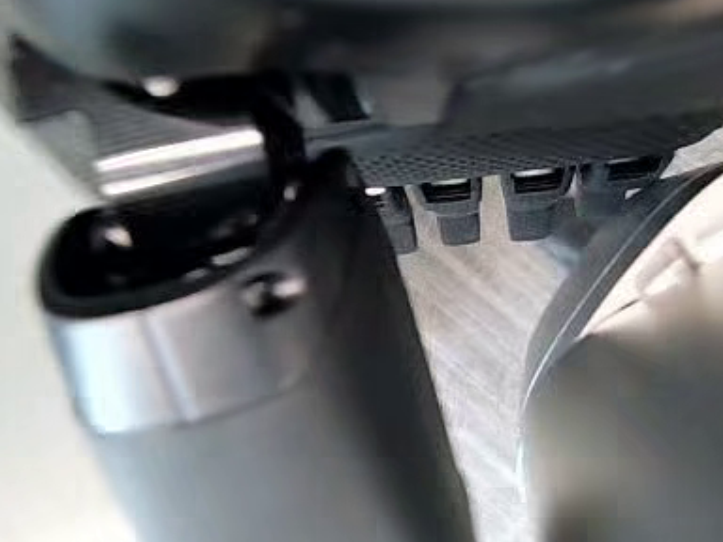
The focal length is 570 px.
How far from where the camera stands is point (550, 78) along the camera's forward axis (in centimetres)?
5.4

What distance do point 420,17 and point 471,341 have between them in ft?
1.968

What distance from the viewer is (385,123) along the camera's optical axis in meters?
0.073

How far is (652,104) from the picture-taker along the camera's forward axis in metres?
0.058

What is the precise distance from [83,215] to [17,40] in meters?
0.016

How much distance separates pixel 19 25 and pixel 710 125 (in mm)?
88

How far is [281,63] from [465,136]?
28mm

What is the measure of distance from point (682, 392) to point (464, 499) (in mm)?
42

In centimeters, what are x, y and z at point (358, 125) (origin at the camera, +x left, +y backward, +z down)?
(0.0, -7.4, -1.8)

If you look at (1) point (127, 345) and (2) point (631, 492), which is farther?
(2) point (631, 492)

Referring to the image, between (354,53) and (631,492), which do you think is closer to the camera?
(354,53)

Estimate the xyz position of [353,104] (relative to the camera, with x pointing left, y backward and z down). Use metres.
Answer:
(0.001, -0.069, -0.019)

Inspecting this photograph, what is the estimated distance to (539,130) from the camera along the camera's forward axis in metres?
0.081

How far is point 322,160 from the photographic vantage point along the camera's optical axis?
0.063m

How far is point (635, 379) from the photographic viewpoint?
0.306 feet

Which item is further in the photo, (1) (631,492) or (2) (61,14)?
(1) (631,492)

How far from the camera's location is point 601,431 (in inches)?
3.43

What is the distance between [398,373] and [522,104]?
1.26 inches

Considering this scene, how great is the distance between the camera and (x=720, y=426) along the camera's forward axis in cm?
7.7

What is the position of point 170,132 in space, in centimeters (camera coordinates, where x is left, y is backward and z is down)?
(1.7, -5.6, -1.2)

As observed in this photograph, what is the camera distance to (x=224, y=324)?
49 millimetres
